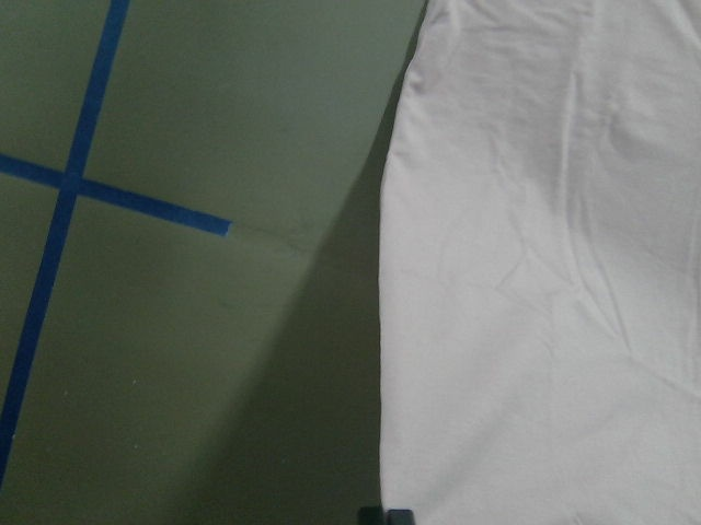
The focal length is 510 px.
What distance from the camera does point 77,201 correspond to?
0.948 feet

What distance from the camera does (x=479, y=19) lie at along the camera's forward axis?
296mm

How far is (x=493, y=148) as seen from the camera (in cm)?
30.3

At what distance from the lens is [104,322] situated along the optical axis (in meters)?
0.296

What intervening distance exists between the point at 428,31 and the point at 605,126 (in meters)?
0.120

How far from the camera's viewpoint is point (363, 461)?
1.031 ft

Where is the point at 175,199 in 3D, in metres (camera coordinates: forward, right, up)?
(0.293, -0.101, 0.038)

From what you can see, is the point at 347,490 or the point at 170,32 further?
the point at 347,490

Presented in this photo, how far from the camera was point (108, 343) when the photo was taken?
297 mm

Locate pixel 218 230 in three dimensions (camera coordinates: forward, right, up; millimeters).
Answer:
(297, -77, 21)

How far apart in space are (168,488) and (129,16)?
275mm

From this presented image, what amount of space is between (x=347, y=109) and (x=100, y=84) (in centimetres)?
13.9

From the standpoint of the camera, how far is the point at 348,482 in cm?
31.5

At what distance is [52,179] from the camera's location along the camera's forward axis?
0.287 meters

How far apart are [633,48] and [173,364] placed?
333 millimetres

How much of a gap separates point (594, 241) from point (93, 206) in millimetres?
295

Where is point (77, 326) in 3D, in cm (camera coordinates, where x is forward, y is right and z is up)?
(29.5, -15.9, -3.5)

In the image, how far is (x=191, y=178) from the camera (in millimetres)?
293

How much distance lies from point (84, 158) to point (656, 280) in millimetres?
346

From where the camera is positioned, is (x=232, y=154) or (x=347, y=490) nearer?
(x=232, y=154)
